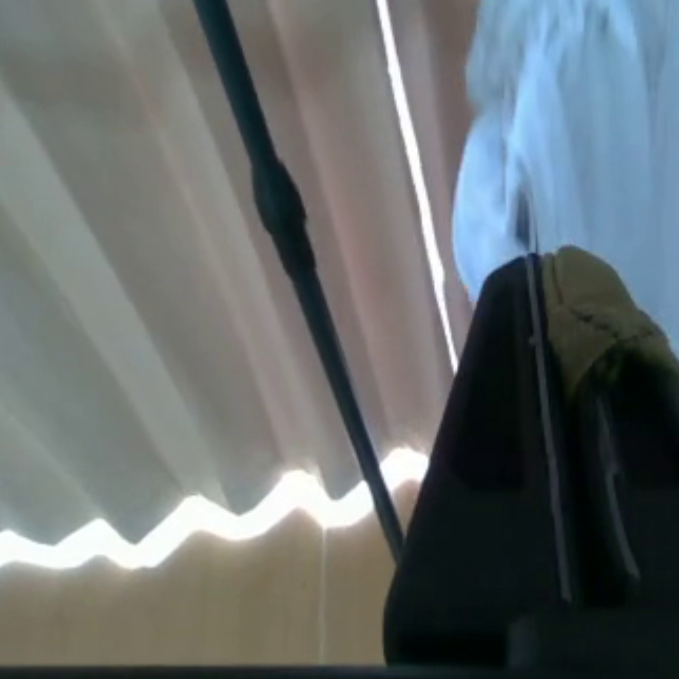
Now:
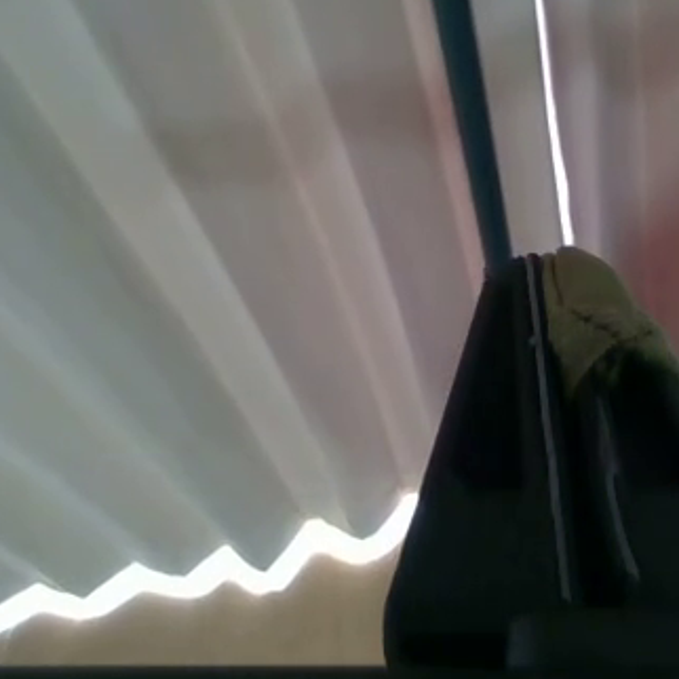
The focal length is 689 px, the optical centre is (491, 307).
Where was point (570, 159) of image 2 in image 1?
[409, 118]
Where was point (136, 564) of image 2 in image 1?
[6, 530]
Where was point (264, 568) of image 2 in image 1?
[137, 542]
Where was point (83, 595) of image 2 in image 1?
out of view
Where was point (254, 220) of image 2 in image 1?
[101, 156]
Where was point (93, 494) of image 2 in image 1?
out of view
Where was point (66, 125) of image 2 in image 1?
out of view
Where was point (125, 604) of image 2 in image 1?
out of view
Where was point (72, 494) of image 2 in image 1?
out of view
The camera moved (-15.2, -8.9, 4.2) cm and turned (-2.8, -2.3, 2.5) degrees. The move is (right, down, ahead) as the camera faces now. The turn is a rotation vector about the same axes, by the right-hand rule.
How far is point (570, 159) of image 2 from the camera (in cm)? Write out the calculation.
Match in image 1: (409, 118)
Lens distortion: small
Corrected for the turn = (409, 118) rotated by (2.8, 2.3, -2.5) degrees = (427, 85)
Disparity in x = 427 - 570 = -143 px
Pixels from centre = 427 - 491 = -64 px
Depth = (focal length × move right - pixels from centre × move ahead) / disparity = (689 × (-15.2) - (-64) × 4.2) / (-143) = (-10472.8 - (-268.8)) / (-143) = -10204 / (-143) = 71.4 cm
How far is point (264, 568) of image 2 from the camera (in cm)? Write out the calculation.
Match in image 1: (137, 542)
Lens distortion: small
Corrected for the turn = (137, 542) rotated by (2.8, 2.3, -2.5) degrees = (186, 515)
Disparity in x = 186 - 264 = -78 px
Pixels from centre = 186 - 491 = -305 px
Depth = (focal length × move right - pixels from centre × move ahead) / disparity = (689 × (-15.2) - (-305) × 4.2) / (-78) = (-10472.8 - (-1281)) / (-78) = -9191.8 / (-78) = 117.8 cm
